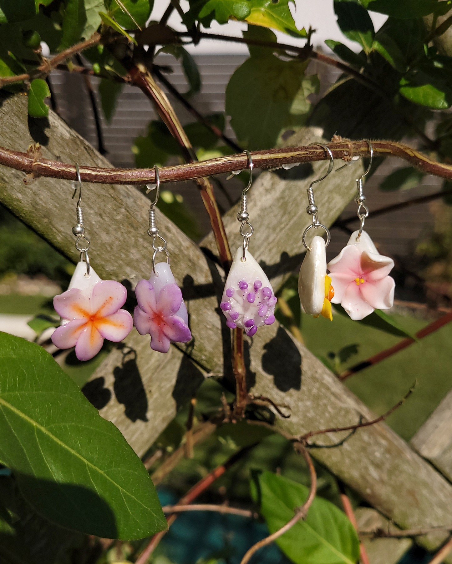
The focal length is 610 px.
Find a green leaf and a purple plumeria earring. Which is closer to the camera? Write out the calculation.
Green leaf: at (267, 97), depth ≈ 21.8 cm
Purple plumeria earring: at (160, 293), depth ≈ 16.0 cm
Comparison: 16.0 < 21.8
Closer: purple plumeria earring
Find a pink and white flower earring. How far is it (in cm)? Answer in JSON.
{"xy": [90, 303], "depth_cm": 16.2}
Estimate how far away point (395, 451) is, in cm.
22.3
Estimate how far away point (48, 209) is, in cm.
17.1
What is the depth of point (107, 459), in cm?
15.1
